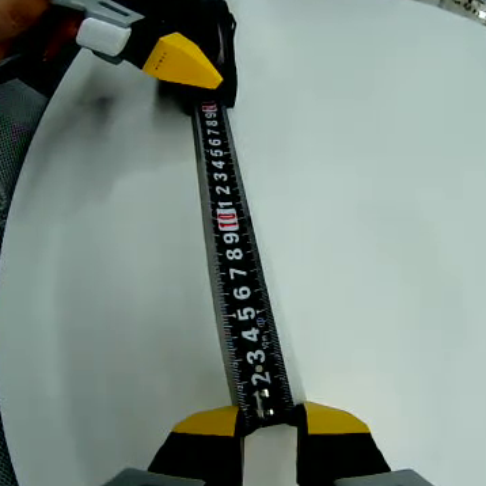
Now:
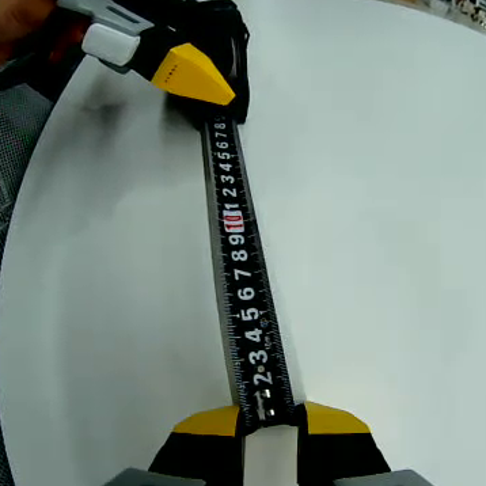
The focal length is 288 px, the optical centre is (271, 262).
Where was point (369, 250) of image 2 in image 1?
[361, 229]
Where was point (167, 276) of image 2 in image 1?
[161, 258]
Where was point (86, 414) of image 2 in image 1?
[82, 400]
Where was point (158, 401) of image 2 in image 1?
[152, 383]
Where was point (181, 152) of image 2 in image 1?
[173, 139]
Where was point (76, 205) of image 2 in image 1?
[71, 195]
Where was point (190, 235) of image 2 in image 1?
[183, 218]
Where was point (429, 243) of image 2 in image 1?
[422, 222]
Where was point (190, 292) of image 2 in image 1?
[183, 273]
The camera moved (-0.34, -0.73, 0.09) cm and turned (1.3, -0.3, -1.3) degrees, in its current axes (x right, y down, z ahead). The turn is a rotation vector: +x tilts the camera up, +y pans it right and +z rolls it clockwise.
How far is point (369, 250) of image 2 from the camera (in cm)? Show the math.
In image 1: (361, 229)
Lens distortion: too large to triangulate
Estimated depth ≈ 15.8 cm
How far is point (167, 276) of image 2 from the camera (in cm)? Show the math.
In image 1: (161, 258)
Lens distortion: too large to triangulate
Estimated depth ≈ 15.0 cm
